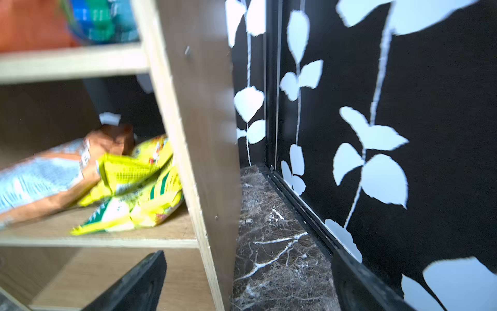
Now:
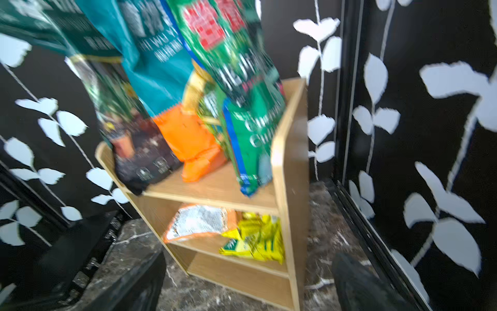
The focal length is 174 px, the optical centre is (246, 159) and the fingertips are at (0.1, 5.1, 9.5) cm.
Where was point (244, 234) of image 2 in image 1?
[114, 180]
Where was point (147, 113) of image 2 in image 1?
out of view
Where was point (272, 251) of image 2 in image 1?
[163, 193]
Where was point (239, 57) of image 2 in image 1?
out of view
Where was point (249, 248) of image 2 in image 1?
[127, 208]
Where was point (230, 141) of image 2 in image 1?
out of view
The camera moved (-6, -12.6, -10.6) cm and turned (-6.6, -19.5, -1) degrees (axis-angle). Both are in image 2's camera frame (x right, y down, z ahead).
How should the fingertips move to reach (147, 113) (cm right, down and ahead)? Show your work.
In image 1: out of view, so can't triangulate
Depth: about 26.1 cm
Right of the camera: about -14.9 cm
Down from the camera: about -6.5 cm
From the fingertips = (right, down, depth) - fingertips = (-14.9, -6.5, 26.1) - (0.1, 5.1, 9.5) = (-15.0, -11.6, 16.6) cm
Between the fingers? no
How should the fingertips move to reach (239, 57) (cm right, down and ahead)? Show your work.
In image 1: out of view, so can't triangulate
Depth: about 17.4 cm
Right of the camera: about -0.6 cm
Down from the camera: about -9.5 cm
From the fingertips = (right, down, depth) - fingertips = (-0.6, -9.5, 17.4) - (0.1, 5.1, 9.5) = (-0.7, -14.6, 7.9) cm
Between the fingers? no
